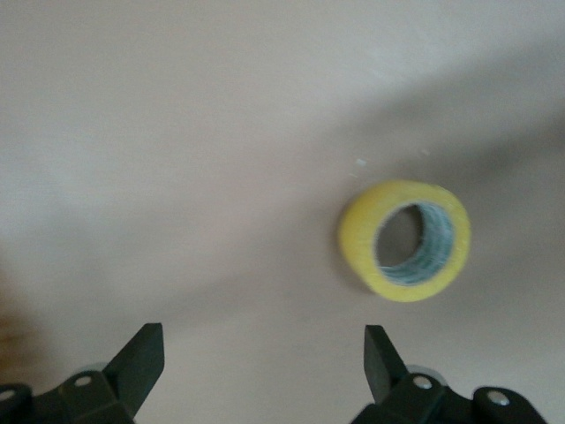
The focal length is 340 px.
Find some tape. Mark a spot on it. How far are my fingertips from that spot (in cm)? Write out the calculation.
Where the fingertips would meet: pixel (263, 345), depth ~ 16.4 cm
Tape: pixel (428, 271), depth ~ 33.9 cm
Forward = object depth - fingertip depth = 33.9 - 16.4 = 17.5 cm
Right of the fingertips ~ 15.3 cm
Down from the fingertips ~ -0.7 cm
Distance = sqrt(forward**2 + right**2 + down**2) = sqrt(17.5**2 + 15.3**2 + (-0.7)**2) = 23.3 cm
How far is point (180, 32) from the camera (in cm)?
29.1
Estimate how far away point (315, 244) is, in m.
0.342
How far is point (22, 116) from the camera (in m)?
0.286
